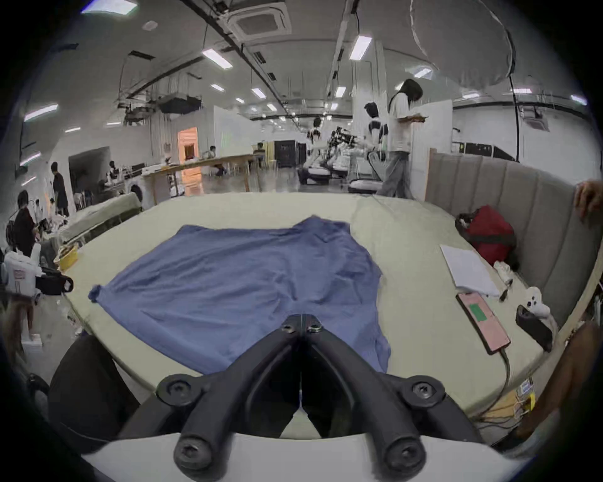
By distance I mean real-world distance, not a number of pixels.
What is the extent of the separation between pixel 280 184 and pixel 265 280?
414.0cm

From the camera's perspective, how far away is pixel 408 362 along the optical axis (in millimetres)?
188

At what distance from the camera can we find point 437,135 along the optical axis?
72.17 inches

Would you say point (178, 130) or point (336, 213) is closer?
point (336, 213)

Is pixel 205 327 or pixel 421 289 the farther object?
pixel 421 289

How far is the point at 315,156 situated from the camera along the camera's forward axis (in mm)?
3608

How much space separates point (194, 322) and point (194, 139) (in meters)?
8.204

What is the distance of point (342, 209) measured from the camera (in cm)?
79.5

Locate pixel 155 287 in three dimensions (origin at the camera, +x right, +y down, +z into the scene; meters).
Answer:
(-0.334, 0.106, 0.309)

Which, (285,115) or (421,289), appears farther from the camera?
(285,115)

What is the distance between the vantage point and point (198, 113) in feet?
16.945

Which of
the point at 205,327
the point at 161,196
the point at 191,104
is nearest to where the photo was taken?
the point at 205,327

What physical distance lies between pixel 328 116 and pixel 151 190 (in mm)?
7532

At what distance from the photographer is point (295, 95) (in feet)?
20.894

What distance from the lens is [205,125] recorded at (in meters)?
5.438

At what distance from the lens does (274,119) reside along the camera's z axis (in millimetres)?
6772

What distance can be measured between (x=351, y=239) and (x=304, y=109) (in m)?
8.639

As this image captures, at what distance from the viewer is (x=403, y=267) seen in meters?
0.390

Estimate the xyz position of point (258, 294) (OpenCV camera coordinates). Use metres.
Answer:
(-0.080, 0.099, 0.317)

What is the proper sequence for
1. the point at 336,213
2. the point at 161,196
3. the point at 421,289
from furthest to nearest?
the point at 161,196 > the point at 336,213 > the point at 421,289

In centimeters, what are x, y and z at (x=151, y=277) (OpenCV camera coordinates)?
(-37.4, 9.1, 33.4)

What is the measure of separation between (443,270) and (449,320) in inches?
6.89

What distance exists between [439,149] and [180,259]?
122.93 inches
